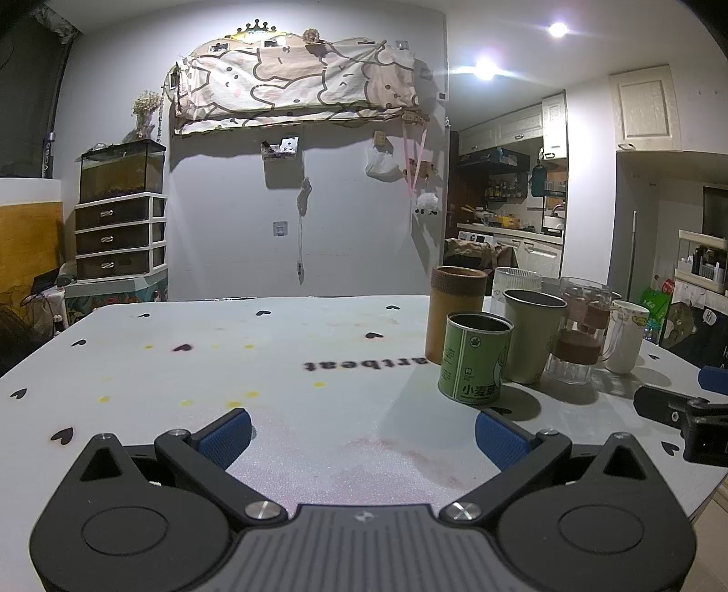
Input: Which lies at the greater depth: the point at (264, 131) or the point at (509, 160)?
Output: the point at (509, 160)
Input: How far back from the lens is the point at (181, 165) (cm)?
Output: 104.0 centimetres
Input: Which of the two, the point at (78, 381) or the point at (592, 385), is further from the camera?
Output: the point at (592, 385)
